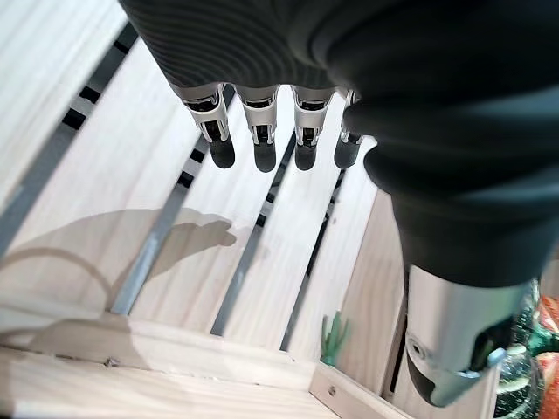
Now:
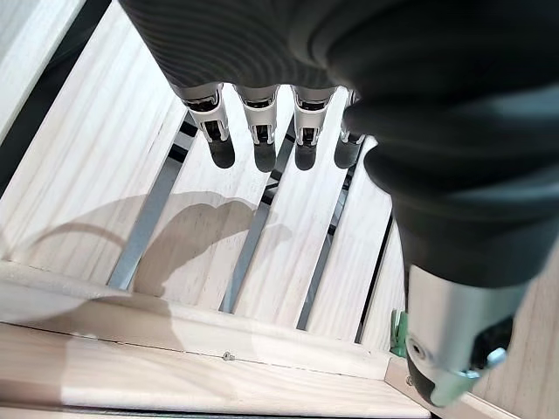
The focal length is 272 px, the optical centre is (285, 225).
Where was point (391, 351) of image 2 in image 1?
[321, 359]
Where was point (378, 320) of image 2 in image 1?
[307, 326]
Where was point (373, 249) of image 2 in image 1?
[303, 251]
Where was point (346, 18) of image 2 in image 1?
on the gripper
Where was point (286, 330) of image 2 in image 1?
[192, 336]
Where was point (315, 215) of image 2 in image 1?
[237, 211]
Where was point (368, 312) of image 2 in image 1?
[295, 318]
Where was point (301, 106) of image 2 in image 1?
on the gripper
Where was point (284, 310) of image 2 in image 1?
[195, 314]
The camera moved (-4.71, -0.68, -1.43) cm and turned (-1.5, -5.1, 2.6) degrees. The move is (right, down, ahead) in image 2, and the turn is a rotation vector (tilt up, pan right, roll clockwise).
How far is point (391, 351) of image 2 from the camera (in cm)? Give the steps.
In image 1: (321, 359)
Lens distortion: small
With the camera's turn undone = (321, 359) rotated by (1.5, 5.1, -2.6) degrees = (351, 350)
Shift in x = 351 - 391 = -40 px
Pixels from centre = 351 - 285 = 66 px
Depth = (focal length · move right - pixels from centre · move ahead) / shift = (272 · (-4.71) - 66 · (-1.43)) / (-40) = (-1281.12 - (-94.38)) / (-40) = -1186.74 / (-40) = 29.7 cm
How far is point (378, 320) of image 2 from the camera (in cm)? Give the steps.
In image 1: (307, 326)
Lens distortion: small
With the camera's turn undone = (307, 326) rotated by (1.5, 5.1, -2.6) degrees = (336, 317)
Shift in x = 336 - 378 = -42 px
Pixels from centre = 336 - 285 = 51 px
Depth = (focal length · move right - pixels from centre · move ahead) / shift = (272 · (-4.71) - 51 · (-1.43)) / (-42) = (-1281.12 - (-72.93)) / (-42) = -1208.19 / (-42) = 28.8 cm
